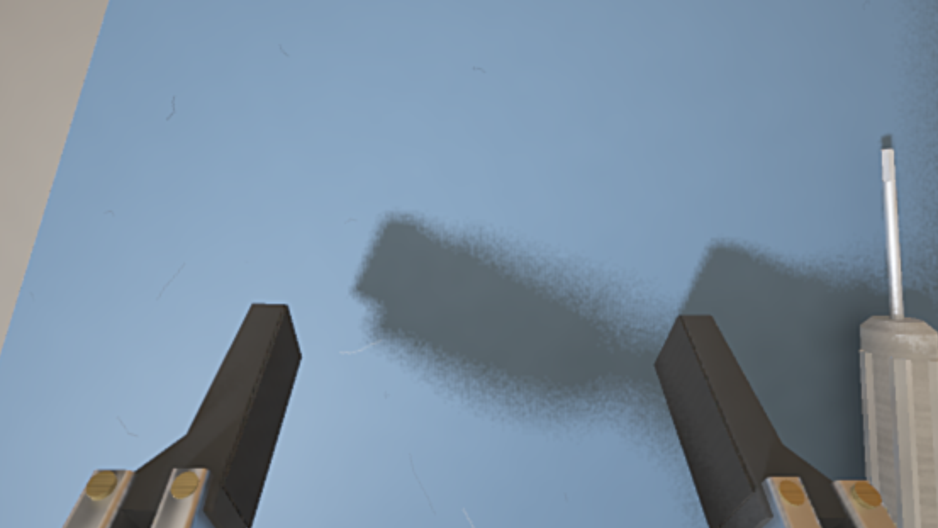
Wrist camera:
Along the approach direction, how far must the gripper still advance to reach point (548,286)? A rough figure will do.
Answer:
1 inch.
How far must the fingertips go to be at the screwdriver?
a: 5 inches
b: 10 inches
Answer:
a
tool tip to point (133,352), distance please
a: 8 inches
b: 5 inches
Answer:
b
